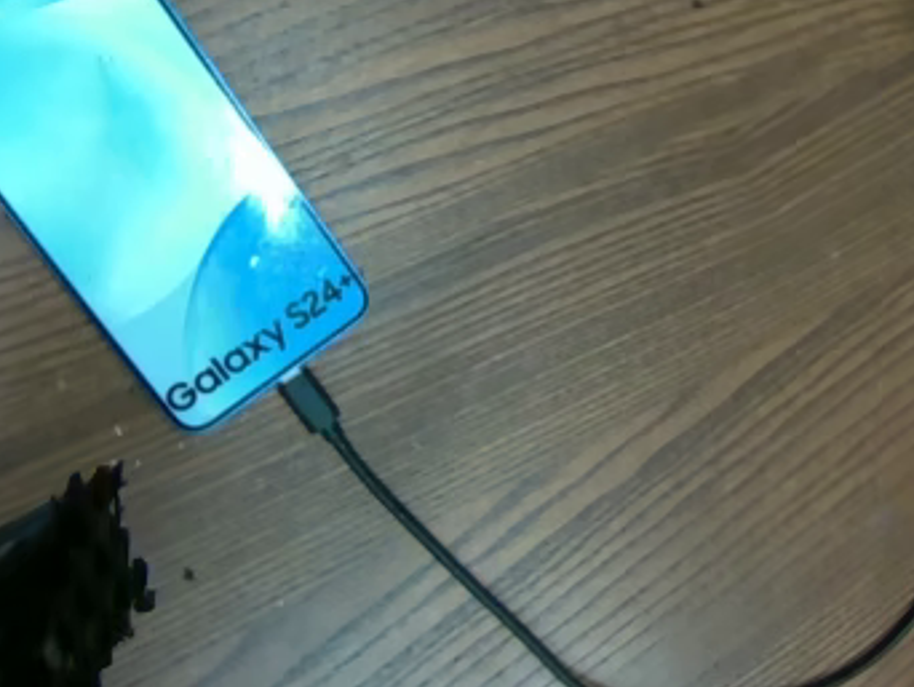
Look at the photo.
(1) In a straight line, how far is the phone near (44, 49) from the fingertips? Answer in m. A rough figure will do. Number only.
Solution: 0.24
